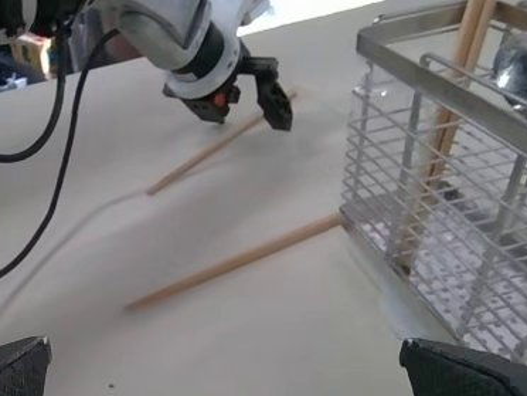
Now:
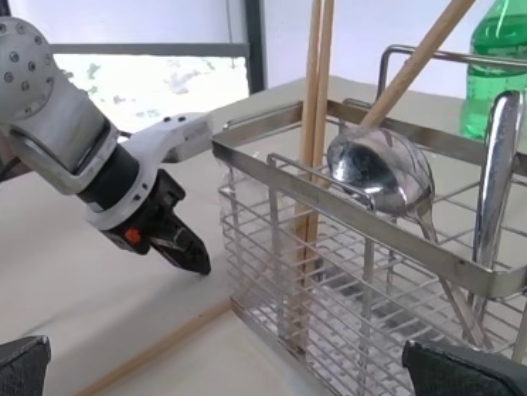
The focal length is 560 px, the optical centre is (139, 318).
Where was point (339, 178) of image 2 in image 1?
[503, 85]
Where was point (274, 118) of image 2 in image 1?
[430, 17]
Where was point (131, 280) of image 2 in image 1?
[237, 178]
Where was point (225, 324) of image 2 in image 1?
[331, 237]
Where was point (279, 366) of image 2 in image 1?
[380, 284]
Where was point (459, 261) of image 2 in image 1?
out of view
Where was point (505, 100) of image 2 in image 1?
out of view
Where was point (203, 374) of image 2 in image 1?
[301, 279]
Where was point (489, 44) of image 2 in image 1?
out of view
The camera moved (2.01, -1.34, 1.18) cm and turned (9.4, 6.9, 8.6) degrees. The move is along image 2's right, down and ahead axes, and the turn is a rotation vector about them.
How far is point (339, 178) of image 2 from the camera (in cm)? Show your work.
In image 1: (503, 85)
Lens distortion: too large to triangulate
Depth ≈ 25.6 cm
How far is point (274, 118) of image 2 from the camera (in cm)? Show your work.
In image 1: (430, 17)
Lens distortion: too large to triangulate
Depth ≈ 33.8 cm
